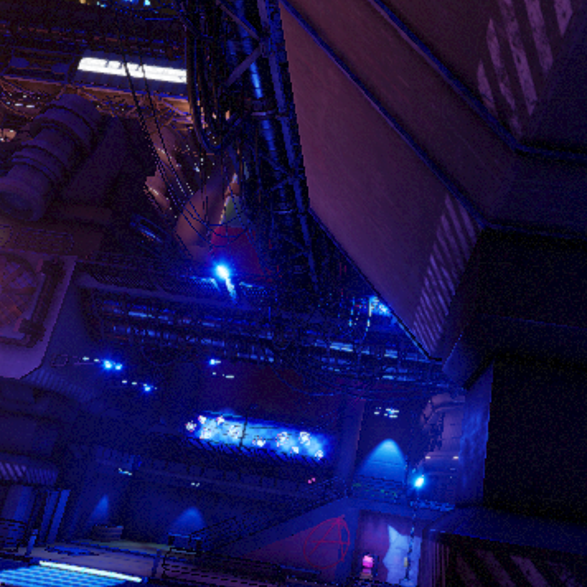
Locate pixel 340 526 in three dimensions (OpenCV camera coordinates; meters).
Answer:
(2.57, 12.58, 26.93)

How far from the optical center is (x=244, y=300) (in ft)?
83.9

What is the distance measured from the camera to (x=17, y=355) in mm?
25294

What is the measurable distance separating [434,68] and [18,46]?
65.3 m

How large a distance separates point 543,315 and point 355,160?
449cm

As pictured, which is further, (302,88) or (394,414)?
(394,414)

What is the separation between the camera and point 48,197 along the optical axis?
32.8 m

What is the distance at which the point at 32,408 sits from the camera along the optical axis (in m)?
27.1

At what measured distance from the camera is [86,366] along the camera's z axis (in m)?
28.7

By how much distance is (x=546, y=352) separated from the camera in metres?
6.30

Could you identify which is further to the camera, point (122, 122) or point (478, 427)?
point (122, 122)

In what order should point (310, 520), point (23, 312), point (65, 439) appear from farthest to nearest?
point (65, 439), point (310, 520), point (23, 312)

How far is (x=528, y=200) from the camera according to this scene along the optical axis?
19.5 feet

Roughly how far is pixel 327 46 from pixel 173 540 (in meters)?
33.4

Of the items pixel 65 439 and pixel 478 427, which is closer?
pixel 478 427

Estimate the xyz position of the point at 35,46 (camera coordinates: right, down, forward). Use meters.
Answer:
(-26.00, -24.87, 62.33)

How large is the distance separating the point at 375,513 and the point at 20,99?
187ft

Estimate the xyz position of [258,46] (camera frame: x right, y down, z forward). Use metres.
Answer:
(-0.71, -5.76, 13.62)

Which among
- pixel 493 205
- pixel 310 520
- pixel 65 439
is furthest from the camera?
pixel 65 439

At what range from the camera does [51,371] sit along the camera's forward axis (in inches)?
1023

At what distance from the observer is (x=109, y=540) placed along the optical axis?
1215 inches

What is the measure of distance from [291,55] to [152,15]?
55024mm

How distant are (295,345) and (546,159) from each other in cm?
2038
